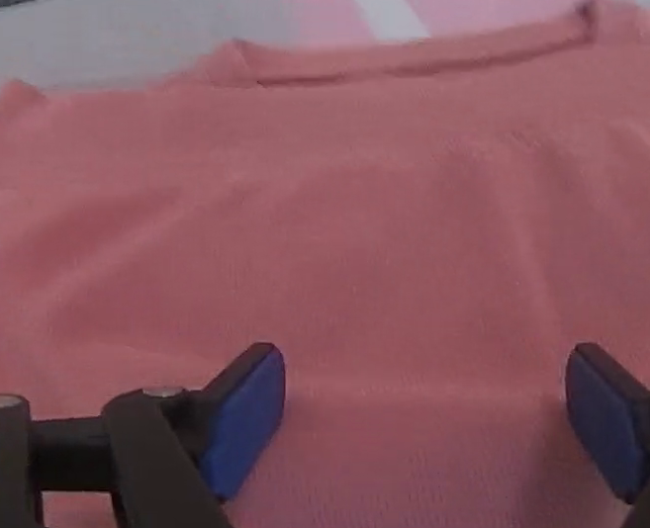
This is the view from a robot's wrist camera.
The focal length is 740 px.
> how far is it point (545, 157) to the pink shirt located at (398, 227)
about 61 millimeters
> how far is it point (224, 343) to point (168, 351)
about 15 millimeters
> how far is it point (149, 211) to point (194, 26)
about 136 millimeters
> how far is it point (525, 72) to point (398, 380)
about 158 millimeters
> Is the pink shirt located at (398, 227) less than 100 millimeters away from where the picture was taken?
no
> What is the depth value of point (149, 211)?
about 233 millimeters
